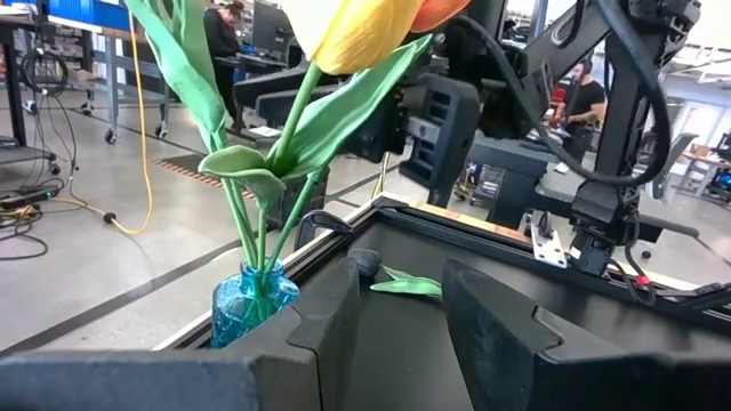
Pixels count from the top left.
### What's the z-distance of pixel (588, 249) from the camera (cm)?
around 57.7 centimeters

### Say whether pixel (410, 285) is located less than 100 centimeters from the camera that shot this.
yes

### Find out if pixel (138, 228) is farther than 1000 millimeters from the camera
yes

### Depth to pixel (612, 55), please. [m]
around 0.460 meters

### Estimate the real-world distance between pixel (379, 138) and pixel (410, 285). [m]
around 0.274 meters

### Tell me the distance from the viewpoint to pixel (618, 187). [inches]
around 20.3 inches

